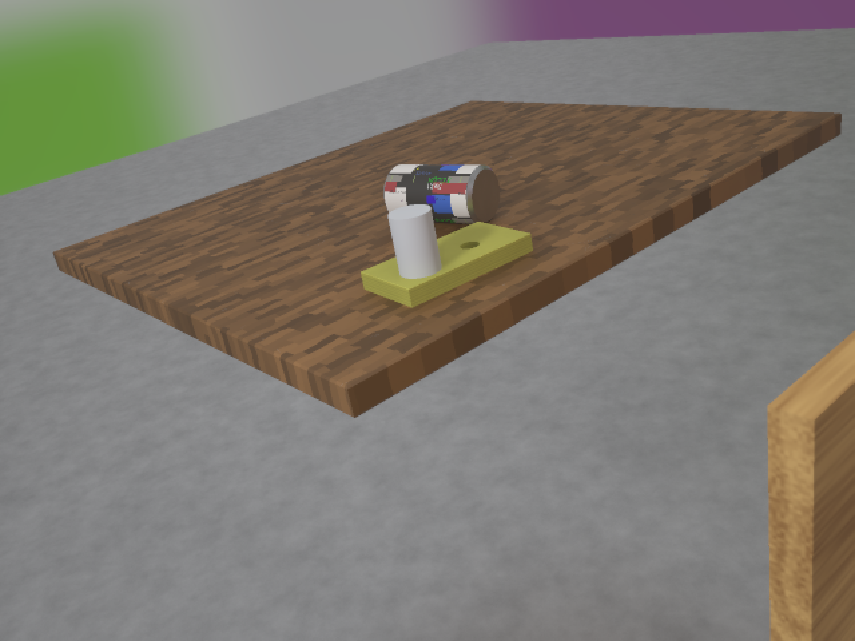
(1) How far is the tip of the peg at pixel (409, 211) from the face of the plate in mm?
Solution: 59 millimeters
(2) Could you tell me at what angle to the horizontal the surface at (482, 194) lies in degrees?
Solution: 90°
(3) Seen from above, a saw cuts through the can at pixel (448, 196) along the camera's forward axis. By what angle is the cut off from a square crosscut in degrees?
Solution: 35°
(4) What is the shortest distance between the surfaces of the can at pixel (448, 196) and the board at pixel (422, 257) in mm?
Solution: 19 millimeters
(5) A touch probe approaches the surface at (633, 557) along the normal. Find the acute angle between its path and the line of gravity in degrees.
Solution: 0°
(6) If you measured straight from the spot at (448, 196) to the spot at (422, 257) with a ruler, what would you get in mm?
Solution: 168 millimeters
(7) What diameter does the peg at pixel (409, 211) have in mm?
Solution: 40 millimeters
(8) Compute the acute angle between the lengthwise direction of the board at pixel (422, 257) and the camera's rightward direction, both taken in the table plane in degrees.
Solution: 37°
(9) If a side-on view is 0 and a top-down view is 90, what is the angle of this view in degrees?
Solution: 24°
